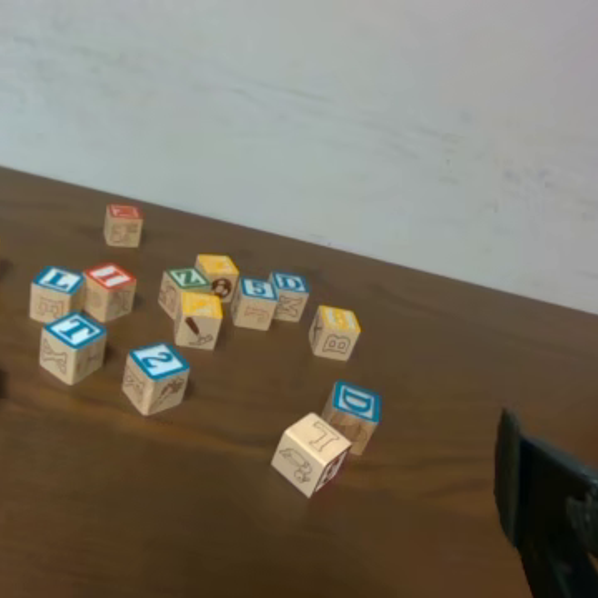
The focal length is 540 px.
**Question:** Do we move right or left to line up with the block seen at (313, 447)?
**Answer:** right

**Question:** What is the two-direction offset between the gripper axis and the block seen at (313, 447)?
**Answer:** 5.1 cm to the right and 13.5 cm down

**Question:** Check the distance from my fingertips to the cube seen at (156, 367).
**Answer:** 24.1 cm

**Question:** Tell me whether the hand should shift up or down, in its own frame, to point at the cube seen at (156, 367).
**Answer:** down

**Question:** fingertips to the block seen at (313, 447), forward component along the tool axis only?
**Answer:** 17.2 cm

